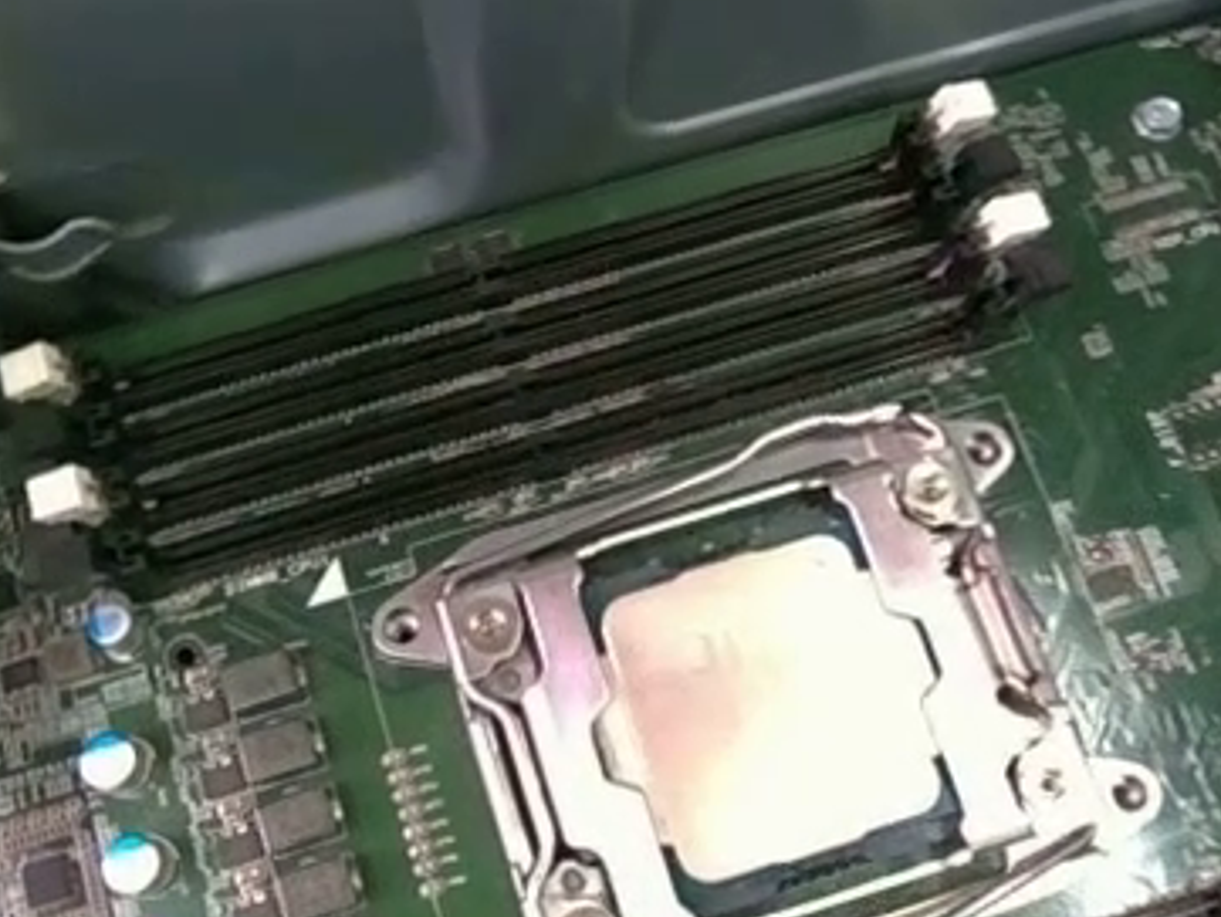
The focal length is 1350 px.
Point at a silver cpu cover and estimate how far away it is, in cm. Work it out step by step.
Pixel: (810, 688)
Opposite edges: (495, 812), (1030, 621)
Span in the image = √((1030 − 495)² + (812 − 621)²) = 568 px
True span ≈ 8.3 cm
Depth = focal length × true span ÷ span in the image = 1350 × 8.3 ÷ 568 = 19.7 cm
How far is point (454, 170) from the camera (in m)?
0.212
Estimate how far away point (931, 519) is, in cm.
20.1
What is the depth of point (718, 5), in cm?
19.2
